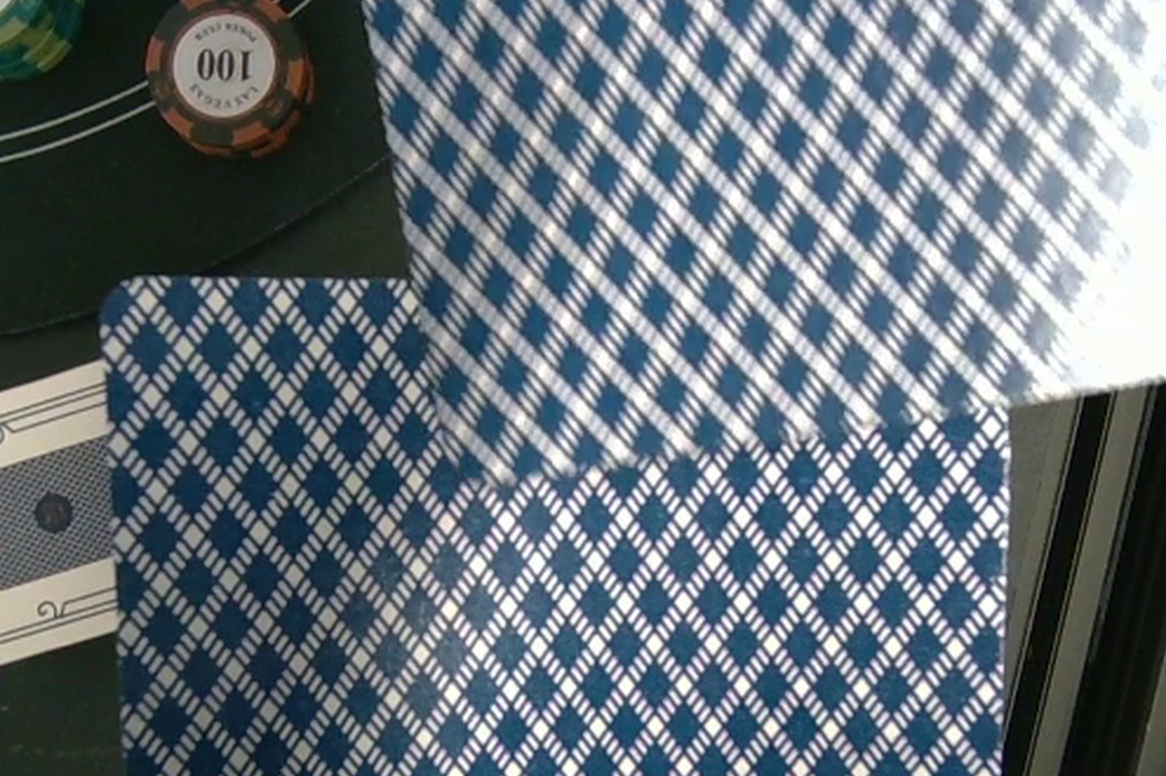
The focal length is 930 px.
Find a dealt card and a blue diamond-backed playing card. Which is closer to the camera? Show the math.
Dealt card: pixel (10, 466), depth ≈ 22.4 cm
Blue diamond-backed playing card: pixel (600, 753), depth ≈ 6.4 cm
Depths: 6.4 < 22.4
Answer: blue diamond-backed playing card
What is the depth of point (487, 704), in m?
0.06
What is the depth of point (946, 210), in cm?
5.9
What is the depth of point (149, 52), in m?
0.23
